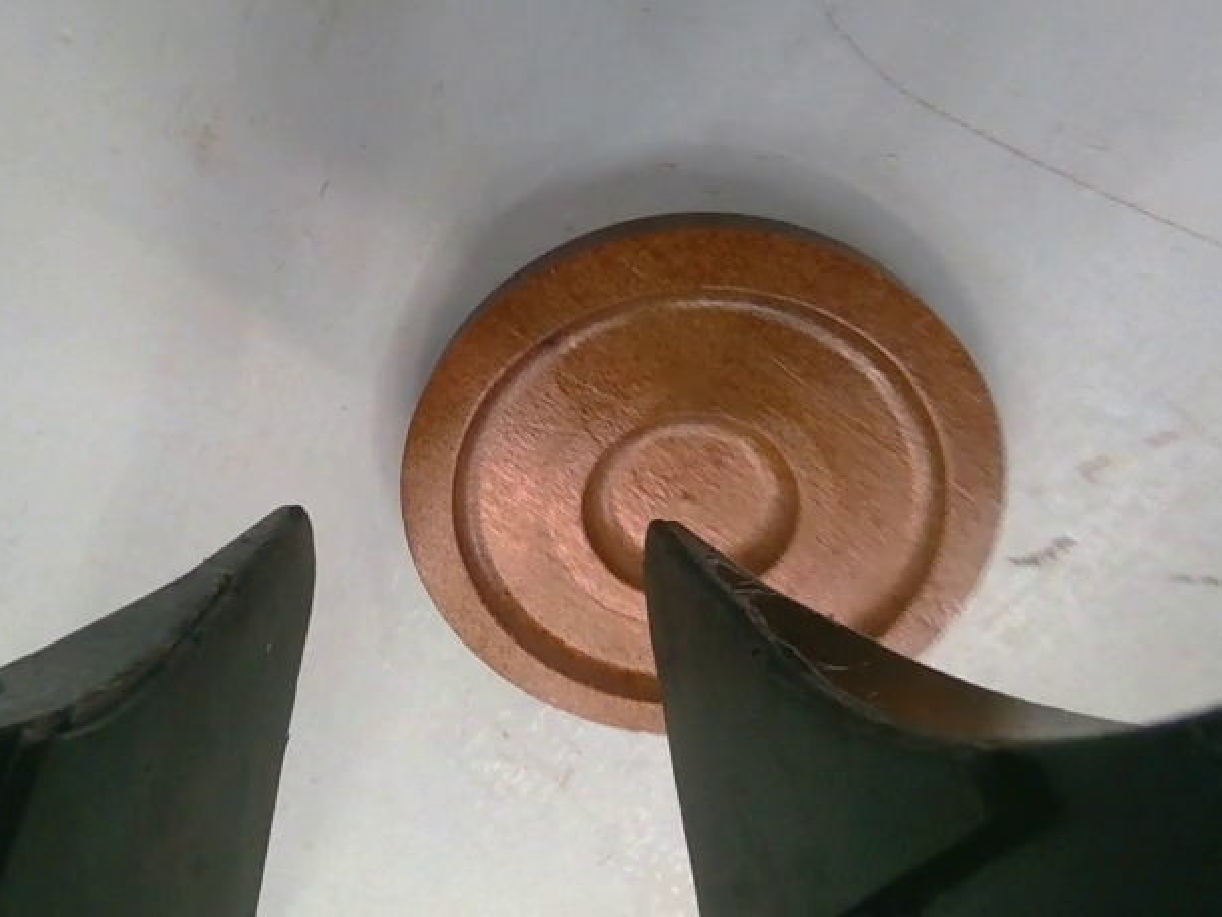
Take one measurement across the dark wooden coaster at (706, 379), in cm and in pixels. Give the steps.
Real size ~ 10.7 cm
Edge pixels: (412, 546), (980, 374)
Size in pixels = sqrt((980 - 412)**2 + (546 - 374)**2) = 593 px
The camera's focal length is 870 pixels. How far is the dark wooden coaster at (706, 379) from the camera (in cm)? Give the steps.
Depth = focal length * real size / size in pixels = 870 * 10.7 / 593 = 15.7 cm
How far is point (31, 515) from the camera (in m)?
0.198
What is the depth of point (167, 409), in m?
0.180
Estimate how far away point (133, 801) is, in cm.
8.1
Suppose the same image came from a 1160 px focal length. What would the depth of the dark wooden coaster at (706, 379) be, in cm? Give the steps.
Depth = focal length * real size / size in pixels = 1160 * 10.7 / 593 = 20.9 cm
